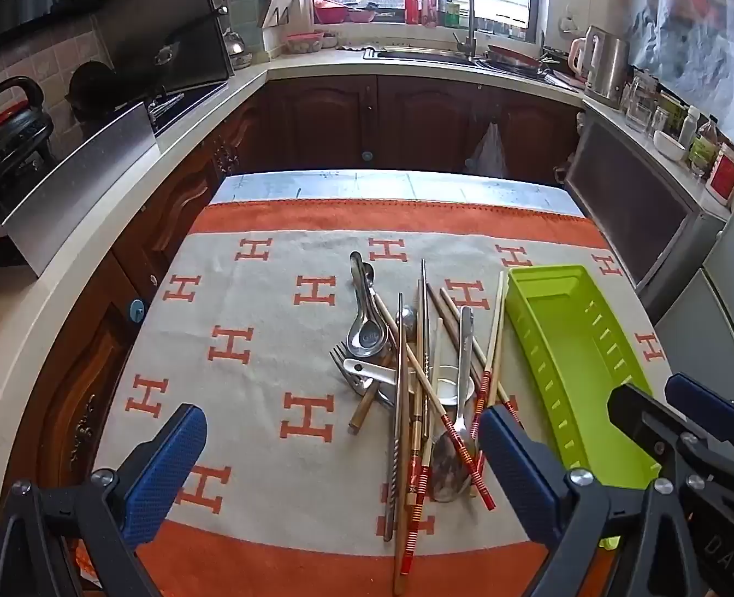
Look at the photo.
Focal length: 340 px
(1) How far is point <611, 280> from where the picture was taken?
Solution: 40.3 cm.
(2) quick q: point <528, 216> farther from cam than the empty lime-green plastic tray seen at <576, 367>? Reply YES or NO.
Solution: YES
(3) Determine whether point <545, 276> is positioned at a distance of less than 20 cm from the camera. Reply YES or NO.
Solution: NO
(4) Tell me if point <102, 267> is farther away than point <532, 560>. Reply YES or NO.
Solution: YES
(5) Please report the distance between the lens and point <98, 487>.
Solution: Somewhere near 5.3 cm.
(6) dist point <611, 280> to the empty lime-green plastic tray seen at <576, 367>?
Solution: My estimate is 19.2 cm.
